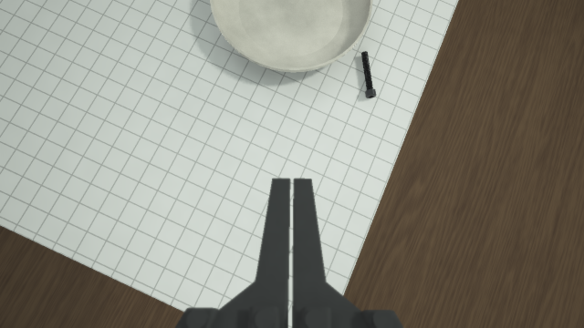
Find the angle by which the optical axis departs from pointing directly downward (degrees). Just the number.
10
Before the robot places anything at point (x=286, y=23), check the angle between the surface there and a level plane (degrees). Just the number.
0
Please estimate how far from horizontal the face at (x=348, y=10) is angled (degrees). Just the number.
21
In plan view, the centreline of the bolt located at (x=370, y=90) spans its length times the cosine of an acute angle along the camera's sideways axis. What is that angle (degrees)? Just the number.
84
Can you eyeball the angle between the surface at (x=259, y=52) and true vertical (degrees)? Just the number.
67
